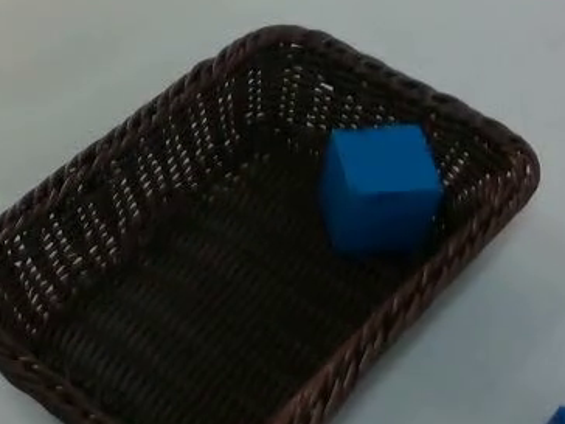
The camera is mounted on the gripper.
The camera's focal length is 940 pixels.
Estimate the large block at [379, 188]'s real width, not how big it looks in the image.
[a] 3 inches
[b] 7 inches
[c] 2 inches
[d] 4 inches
a

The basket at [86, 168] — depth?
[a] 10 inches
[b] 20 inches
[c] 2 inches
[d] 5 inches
b

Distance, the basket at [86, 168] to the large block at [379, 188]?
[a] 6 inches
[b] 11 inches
a

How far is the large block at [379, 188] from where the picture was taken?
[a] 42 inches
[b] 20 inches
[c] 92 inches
b

